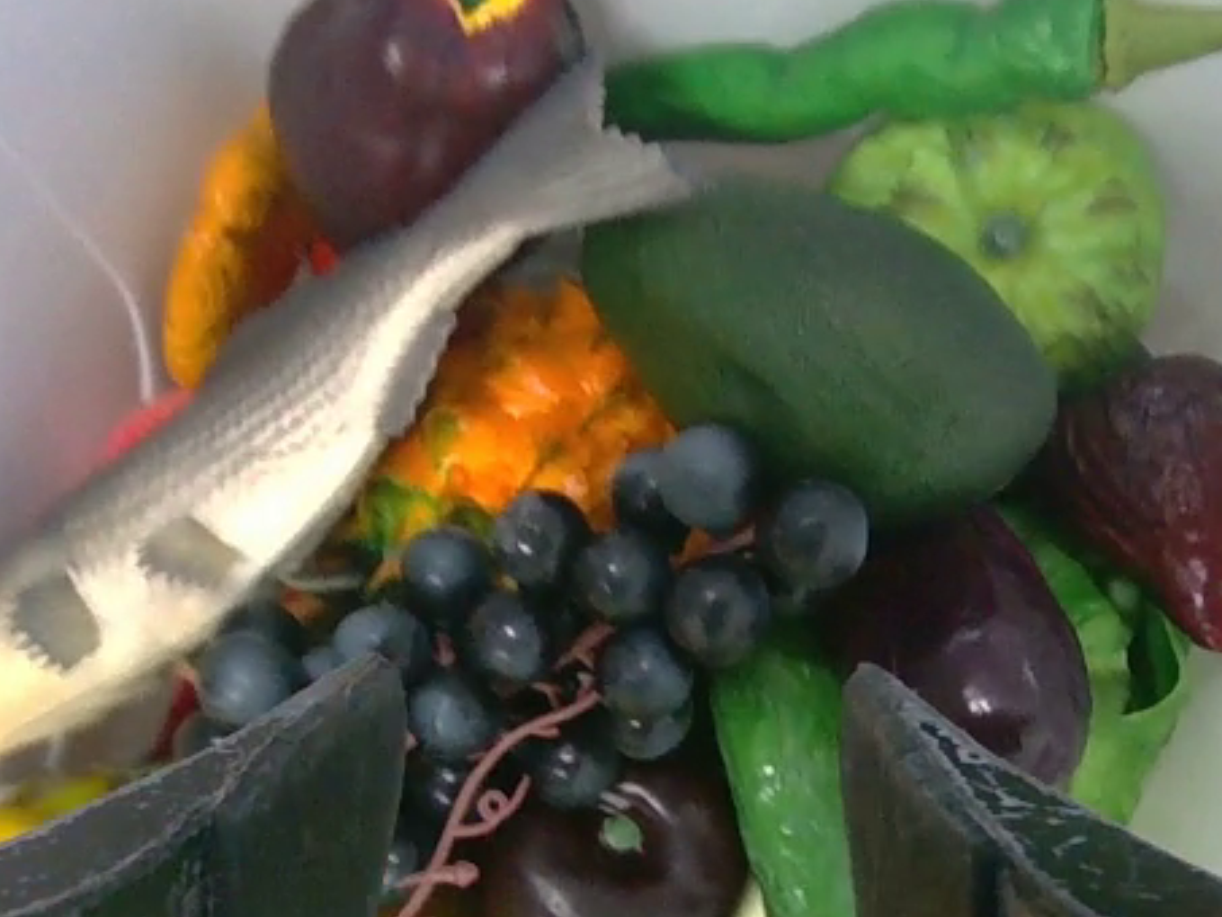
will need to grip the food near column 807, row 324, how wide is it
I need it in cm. 4.7 centimetres
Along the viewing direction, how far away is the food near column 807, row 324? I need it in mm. 198 millimetres
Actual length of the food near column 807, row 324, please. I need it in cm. 9.1 centimetres
